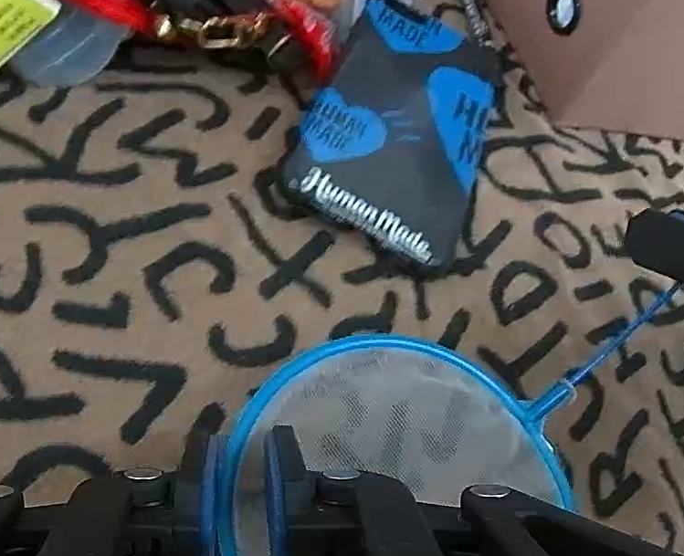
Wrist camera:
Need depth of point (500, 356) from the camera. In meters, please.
0.230 m
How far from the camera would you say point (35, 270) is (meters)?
0.188 m
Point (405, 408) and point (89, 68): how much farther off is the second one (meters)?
0.053 m
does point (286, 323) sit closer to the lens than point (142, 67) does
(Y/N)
Y
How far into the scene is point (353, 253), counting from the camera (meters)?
0.232 m
